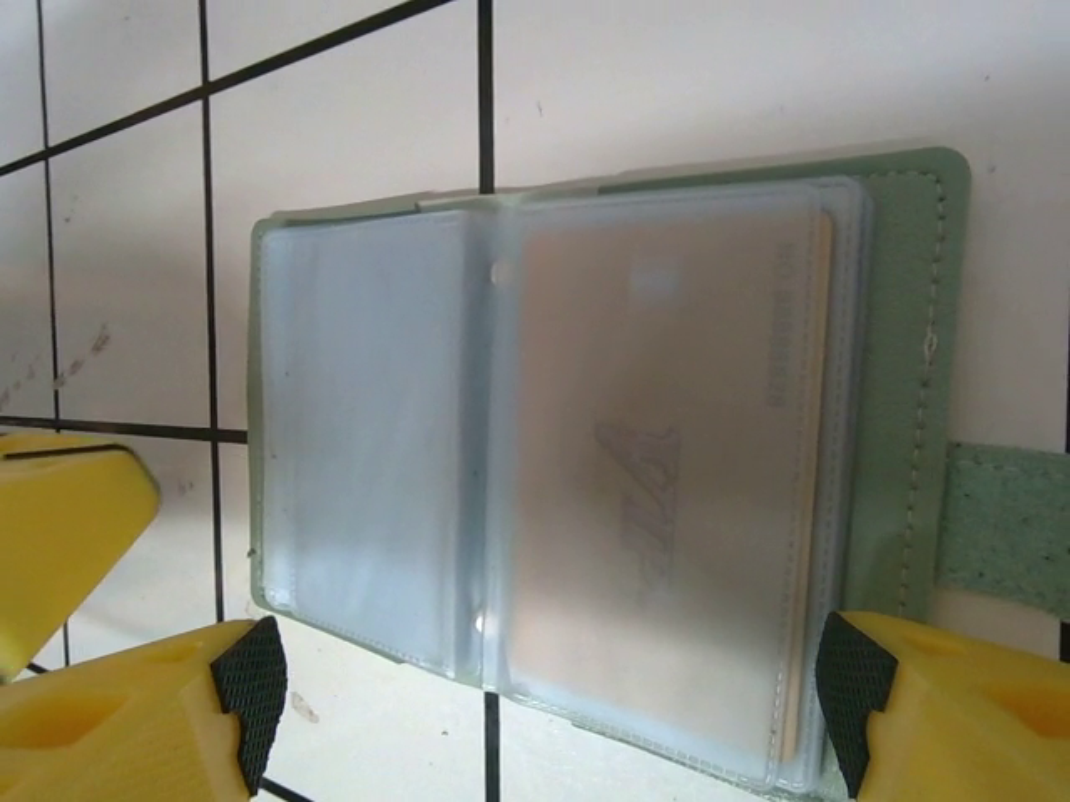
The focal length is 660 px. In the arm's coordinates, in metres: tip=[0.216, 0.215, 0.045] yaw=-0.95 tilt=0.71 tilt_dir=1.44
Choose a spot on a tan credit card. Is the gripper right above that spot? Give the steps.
Tan credit card: at (669, 485)
Going straight down, the gripper lands at: (636, 599)
Offset right in the picture ≈ 0.007 m
Offset up in the picture ≈ 0.021 m
Picture right, in the arm's axes = (cos(yaw), sin(yaw)) = (cos(-0.95), sin(-0.95)) = (0.582, -0.813)
Picture up, in the arm's axes = (-sin(yaw), cos(yaw)) = (0.813, 0.582)
Move = offset right × picture right + offset up × picture up = 0.007 × (0.582, -0.813) + 0.021 × (0.813, 0.582) = (0.021, 0.007) m
Goal = tip + move = (0.216, 0.215) + (0.021, 0.007) = (0.237, 0.222) m
Length of the move = √(0.021² + 0.007²) = 0.022 m
Lined up (within 0.02 m)? 0.022 ≥ 0.02, so no
